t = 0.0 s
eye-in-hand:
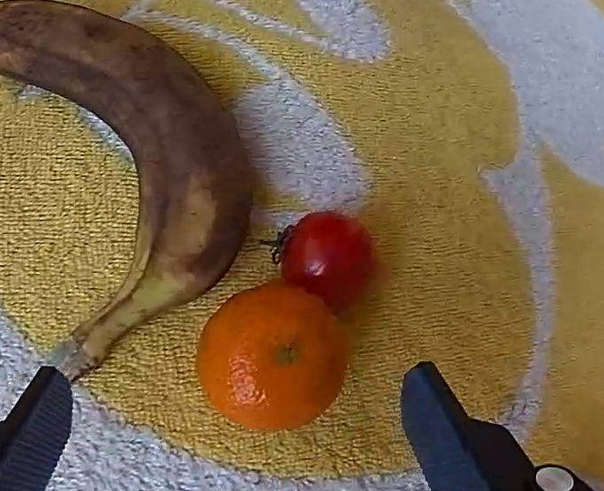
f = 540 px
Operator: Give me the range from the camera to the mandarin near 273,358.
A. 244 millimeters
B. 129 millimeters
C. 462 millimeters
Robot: B
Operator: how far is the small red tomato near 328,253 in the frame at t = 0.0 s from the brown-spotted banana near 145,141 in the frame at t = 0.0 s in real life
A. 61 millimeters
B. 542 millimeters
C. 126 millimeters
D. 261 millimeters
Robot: A
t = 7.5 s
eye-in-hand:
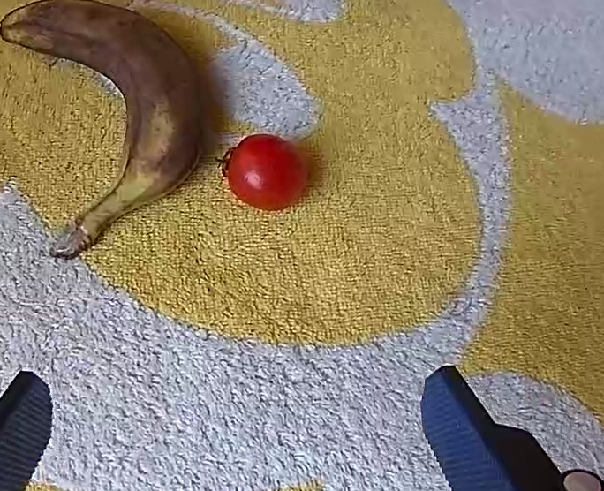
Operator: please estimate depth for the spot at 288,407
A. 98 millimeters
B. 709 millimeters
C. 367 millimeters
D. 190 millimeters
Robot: D
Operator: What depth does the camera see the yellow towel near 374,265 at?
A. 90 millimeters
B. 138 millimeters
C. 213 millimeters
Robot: C
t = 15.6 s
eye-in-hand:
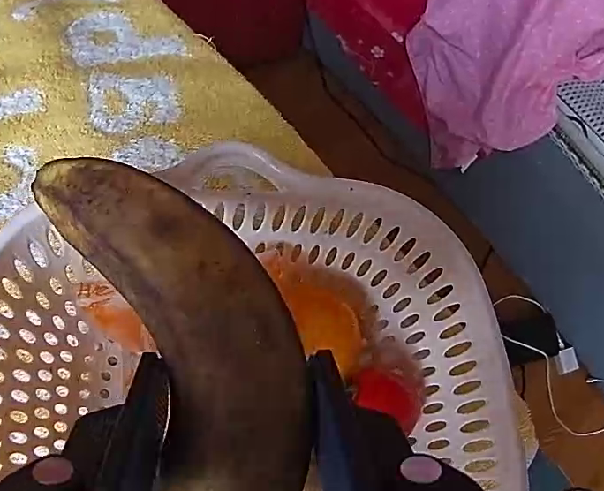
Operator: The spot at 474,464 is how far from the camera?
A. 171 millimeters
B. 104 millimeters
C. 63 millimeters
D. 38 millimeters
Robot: A
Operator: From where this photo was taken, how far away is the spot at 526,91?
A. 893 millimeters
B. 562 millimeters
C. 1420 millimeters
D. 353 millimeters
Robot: A
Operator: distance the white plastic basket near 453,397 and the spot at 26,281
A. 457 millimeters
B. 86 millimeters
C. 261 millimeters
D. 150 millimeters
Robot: D
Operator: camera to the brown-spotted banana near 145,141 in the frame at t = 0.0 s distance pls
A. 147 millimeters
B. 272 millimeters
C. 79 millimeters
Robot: A
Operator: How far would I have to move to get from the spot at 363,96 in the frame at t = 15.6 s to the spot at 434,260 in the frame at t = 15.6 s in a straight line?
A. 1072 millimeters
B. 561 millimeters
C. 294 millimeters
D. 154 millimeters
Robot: A
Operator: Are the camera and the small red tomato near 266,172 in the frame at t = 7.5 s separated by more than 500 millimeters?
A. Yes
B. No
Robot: B
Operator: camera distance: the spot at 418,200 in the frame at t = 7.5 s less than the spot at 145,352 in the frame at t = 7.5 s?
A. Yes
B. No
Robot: B
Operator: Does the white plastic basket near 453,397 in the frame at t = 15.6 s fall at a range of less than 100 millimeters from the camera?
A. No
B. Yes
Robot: A
